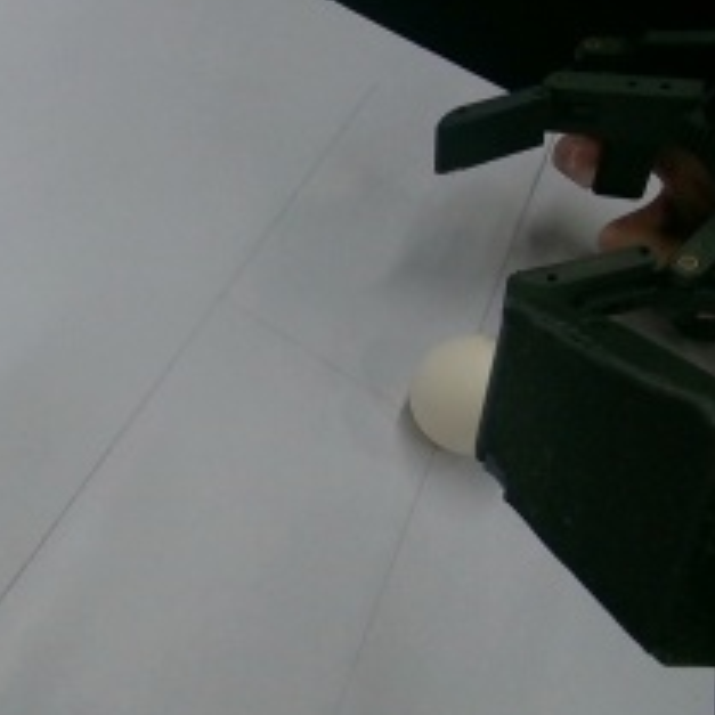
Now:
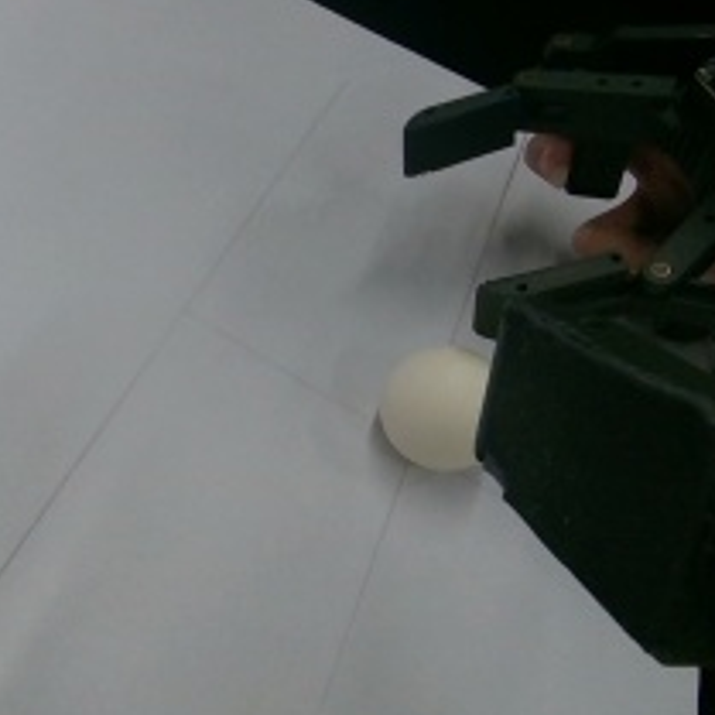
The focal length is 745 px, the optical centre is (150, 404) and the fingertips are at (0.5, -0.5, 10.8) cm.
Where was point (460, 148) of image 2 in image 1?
[489, 148]
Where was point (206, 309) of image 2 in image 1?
[238, 301]
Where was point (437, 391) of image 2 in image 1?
[465, 378]
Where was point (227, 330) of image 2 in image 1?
[260, 318]
